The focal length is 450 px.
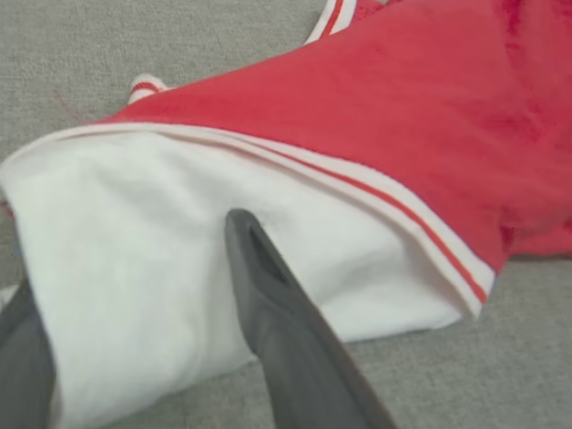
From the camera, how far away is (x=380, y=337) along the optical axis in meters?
0.15

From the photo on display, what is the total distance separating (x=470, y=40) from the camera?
0.754ft

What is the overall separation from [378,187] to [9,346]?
10.8 cm

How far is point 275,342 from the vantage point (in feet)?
0.26

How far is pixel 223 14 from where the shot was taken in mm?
215

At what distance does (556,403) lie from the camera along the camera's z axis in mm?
171

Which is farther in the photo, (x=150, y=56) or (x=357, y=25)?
(x=357, y=25)

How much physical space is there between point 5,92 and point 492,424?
191mm

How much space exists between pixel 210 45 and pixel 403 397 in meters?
0.15

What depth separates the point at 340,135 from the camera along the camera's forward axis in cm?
15.3

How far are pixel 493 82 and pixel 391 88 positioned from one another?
0.189 ft

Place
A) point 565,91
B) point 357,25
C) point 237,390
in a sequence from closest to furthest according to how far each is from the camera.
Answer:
point 237,390 < point 357,25 < point 565,91

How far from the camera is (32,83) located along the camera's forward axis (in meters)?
0.14

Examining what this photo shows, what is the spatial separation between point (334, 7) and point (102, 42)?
119mm

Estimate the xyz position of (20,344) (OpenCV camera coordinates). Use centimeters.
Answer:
(-4.3, 2.2, 6.7)

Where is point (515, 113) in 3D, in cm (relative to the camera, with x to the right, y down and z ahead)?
(9.5, -4.4, 21.3)

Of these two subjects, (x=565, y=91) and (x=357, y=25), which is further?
(x=565, y=91)

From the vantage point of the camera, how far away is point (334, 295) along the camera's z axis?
0.444ft

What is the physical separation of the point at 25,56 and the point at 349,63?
12.9 cm

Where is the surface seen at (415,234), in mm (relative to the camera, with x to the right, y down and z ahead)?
(36, 5, 142)

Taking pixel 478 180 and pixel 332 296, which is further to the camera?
pixel 478 180

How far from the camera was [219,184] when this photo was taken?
11.4 cm

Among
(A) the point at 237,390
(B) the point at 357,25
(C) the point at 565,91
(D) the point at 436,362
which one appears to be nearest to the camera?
(A) the point at 237,390
